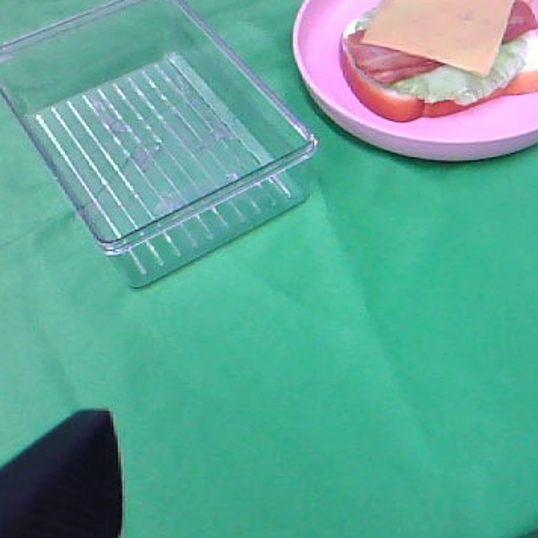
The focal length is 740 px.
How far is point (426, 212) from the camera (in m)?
0.45
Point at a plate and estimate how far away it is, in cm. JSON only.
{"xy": [507, 124], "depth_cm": 49.0}
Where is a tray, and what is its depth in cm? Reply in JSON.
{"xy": [174, 151], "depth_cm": 48.6}
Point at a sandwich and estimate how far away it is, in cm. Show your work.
Pixel: (443, 49)
Endpoints: (342, 66), (537, 21)
Apparent size = √((537 - 342)² + (66 - 21)²) = 200 px
Real size ≈ 13.4 cm
Depth = focal length × real size / apparent size = 740 × 13.4 / 200 = 49.6 cm
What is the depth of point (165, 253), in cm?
41.9
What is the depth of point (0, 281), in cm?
42.9
